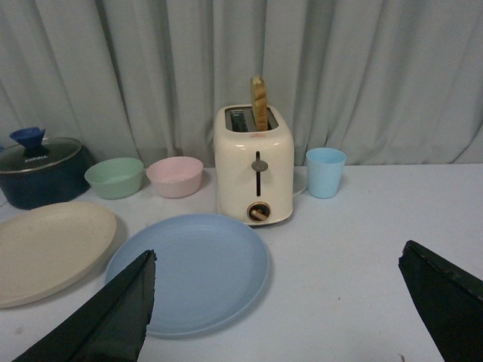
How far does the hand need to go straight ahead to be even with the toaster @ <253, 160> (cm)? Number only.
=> 33.6
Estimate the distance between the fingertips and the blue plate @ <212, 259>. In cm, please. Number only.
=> 37.2
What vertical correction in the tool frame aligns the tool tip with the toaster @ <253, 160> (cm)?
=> 12.6 down
